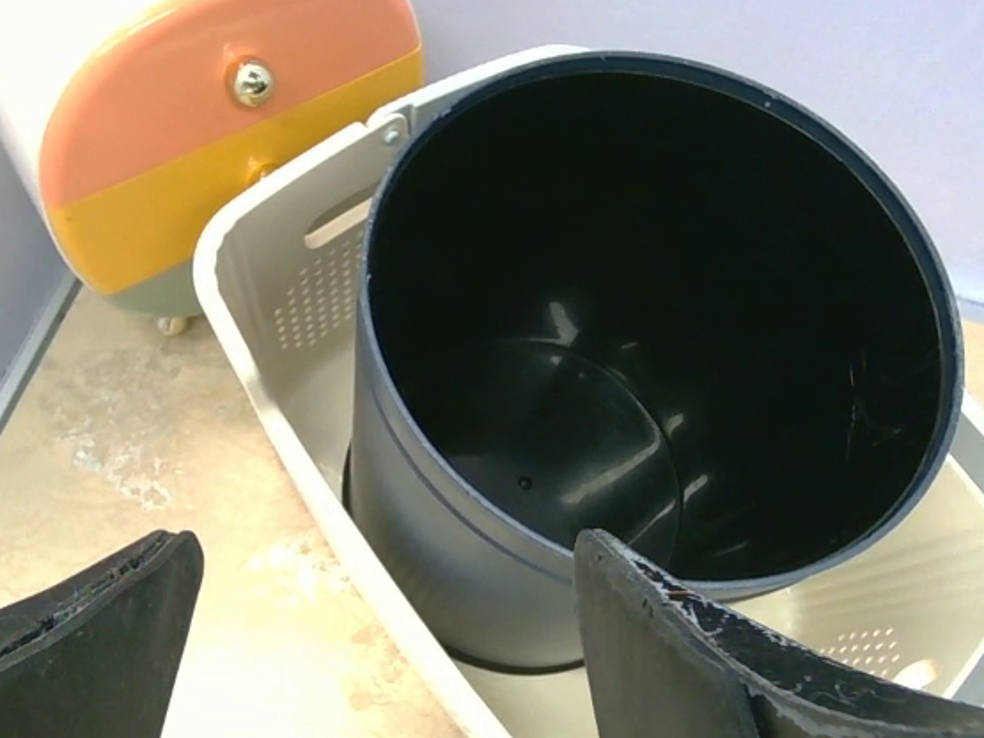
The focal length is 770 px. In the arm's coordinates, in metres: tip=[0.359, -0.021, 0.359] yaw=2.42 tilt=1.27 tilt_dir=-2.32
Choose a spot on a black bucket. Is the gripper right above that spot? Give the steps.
Black bucket: at (658, 329)
Where the gripper would land: (357, 694)
Gap right in the picture ≈ 0.175 m
Gap up in the picture ≈ 0.203 m
Picture right, in the arm's axes = (cos(yaw), sin(yaw)) = (cos(2.42), sin(2.42)) = (-0.751, 0.661)
Picture up, in the arm's axes = (-sin(yaw), cos(yaw)) = (-0.661, -0.751)
Move = gap right * picture right + gap up * picture up = 0.175 * (-0.751, 0.661) + 0.203 * (-0.661, -0.751) = (-0.266, -0.037) m
Goal = tip + move = (0.359, -0.021) + (-0.266, -0.037) = (0.093, -0.058) m
Length of the move = sqrt((-0.266)^2 + (-0.037)^2) = 0.269 m
Lined up (within 0.02 m)? 0.269 >= 0.02, so no
